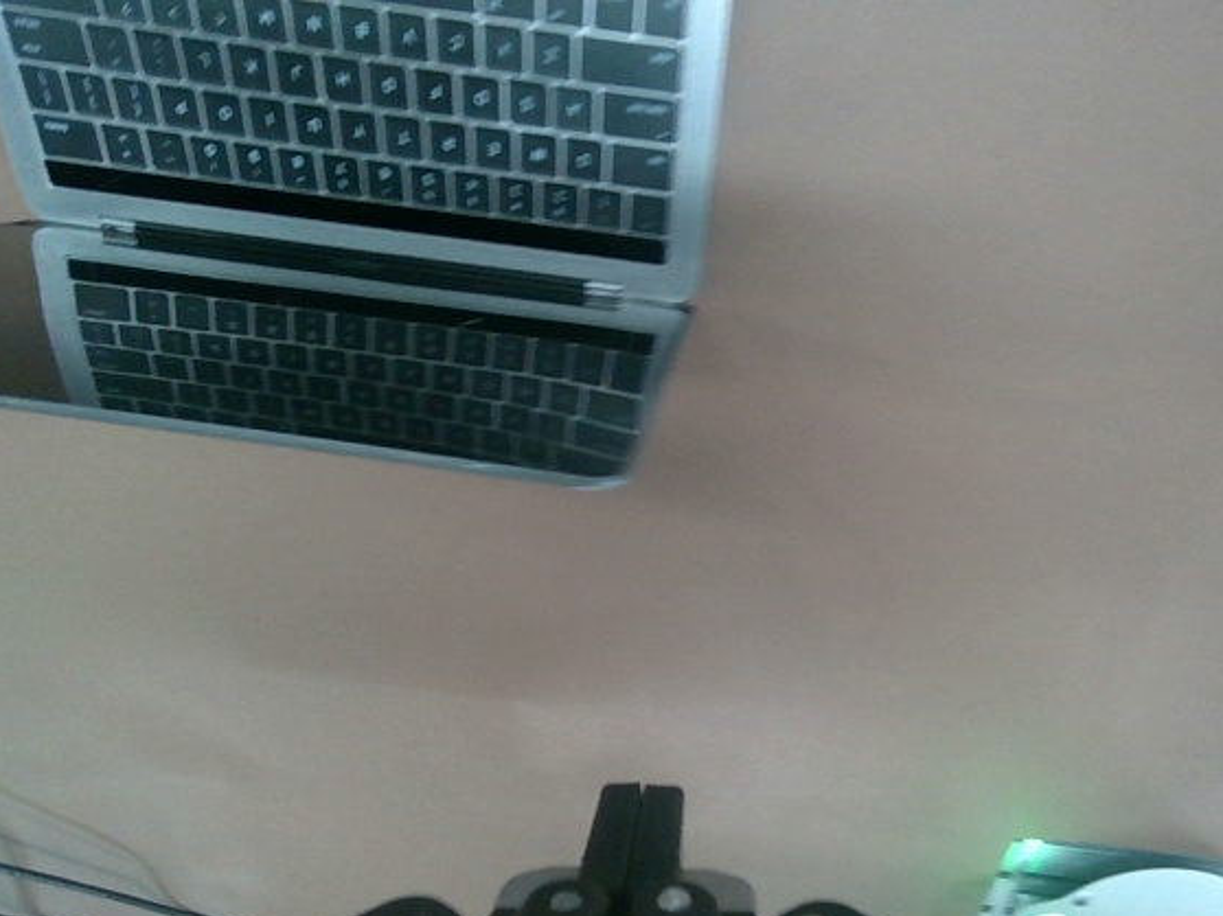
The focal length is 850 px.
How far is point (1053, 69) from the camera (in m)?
0.322
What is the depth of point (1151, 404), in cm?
38.9
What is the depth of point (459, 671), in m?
0.510
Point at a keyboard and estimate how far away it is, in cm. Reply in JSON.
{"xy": [518, 393], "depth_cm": 31.7}
